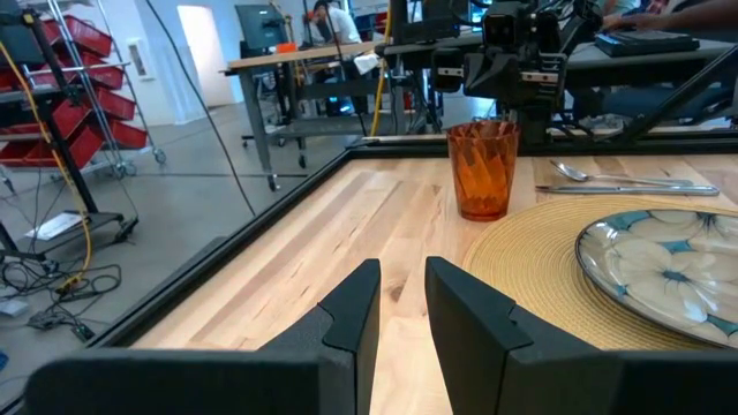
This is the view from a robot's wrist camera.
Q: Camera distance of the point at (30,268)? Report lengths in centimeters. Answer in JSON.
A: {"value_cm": 221.3}
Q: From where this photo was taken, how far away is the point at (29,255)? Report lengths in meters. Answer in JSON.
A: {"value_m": 2.152}
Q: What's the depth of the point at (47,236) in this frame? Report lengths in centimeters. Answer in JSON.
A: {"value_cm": 231.5}
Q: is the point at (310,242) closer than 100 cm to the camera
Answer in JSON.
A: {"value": true}
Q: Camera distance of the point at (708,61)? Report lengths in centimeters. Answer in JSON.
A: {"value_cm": 78.7}
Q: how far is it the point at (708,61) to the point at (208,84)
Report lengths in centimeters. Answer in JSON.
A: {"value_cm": 538.1}
